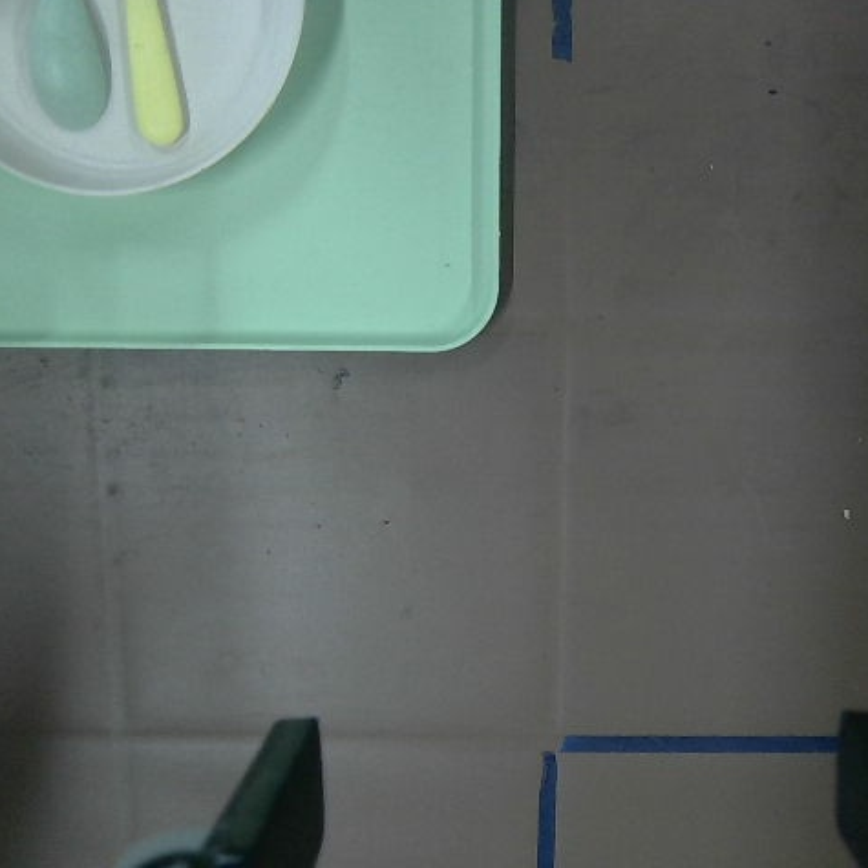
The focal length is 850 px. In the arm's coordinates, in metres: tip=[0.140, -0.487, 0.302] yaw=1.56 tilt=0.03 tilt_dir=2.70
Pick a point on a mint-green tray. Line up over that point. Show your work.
Mint-green tray: pixel (344, 232)
Going straight down, the gripper lands at: (531, 498)
Error right in the picture ≈ -0.095 m
Error up in the picture ≈ 0.142 m
Picture right, in the arm's axes = (cos(yaw), sin(yaw)) = (cos(1.56), sin(1.56)) = (0.011, 1.000)
Picture up, in the arm's axes = (-sin(yaw), cos(yaw)) = (-1.000, 0.011)
Move = error right × picture right + error up × picture up = -0.095 × (0.011, 1.000) + 0.142 × (-1.000, 0.011) = (-0.143, -0.093) m
Goal = tip + move = (0.140, -0.487) + (-0.143, -0.093) = (-0.003, -0.580) m
Distance to move = √((-0.143)² + (-0.093)²) = 0.171 m
Lined up to begin with (within 0.02 m)? 0.171 ≥ 0.02, so no
